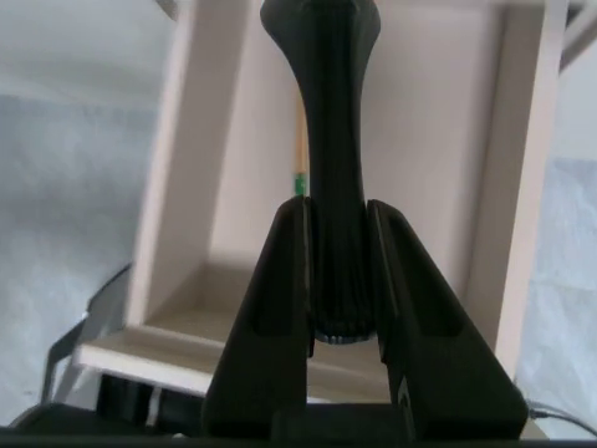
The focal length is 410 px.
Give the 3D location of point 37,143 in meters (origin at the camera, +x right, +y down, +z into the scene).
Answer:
(-0.684, -0.211, 1.076)

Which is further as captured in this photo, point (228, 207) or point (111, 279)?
point (111, 279)

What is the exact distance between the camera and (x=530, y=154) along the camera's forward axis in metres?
0.355

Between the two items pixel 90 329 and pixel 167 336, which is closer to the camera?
pixel 167 336

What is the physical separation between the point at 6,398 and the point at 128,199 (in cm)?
65.2

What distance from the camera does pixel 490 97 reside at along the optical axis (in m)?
0.489

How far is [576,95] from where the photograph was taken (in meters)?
0.463

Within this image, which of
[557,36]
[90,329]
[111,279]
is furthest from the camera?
[111,279]

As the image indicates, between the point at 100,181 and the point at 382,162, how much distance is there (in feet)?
2.653

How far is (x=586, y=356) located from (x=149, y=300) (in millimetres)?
847

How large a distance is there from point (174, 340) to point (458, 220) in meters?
0.354

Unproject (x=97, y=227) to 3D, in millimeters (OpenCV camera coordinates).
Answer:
(-509, 8, 1040)

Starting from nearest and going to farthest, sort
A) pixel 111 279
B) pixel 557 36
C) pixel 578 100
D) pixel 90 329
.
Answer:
pixel 557 36
pixel 578 100
pixel 90 329
pixel 111 279

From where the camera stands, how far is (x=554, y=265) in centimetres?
81.2

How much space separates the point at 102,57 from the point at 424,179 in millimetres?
439

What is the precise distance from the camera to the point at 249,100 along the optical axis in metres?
0.532

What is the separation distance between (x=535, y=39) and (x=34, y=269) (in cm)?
119.3

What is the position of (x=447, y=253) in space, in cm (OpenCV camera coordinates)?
(18.3, 3.6, 49.5)

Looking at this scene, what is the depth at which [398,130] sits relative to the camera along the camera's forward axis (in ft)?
1.683

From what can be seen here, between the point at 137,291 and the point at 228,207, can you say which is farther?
the point at 228,207

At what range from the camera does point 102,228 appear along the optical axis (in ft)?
3.403

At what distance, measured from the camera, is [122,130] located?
1.030 m

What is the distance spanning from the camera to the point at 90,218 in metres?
1.045
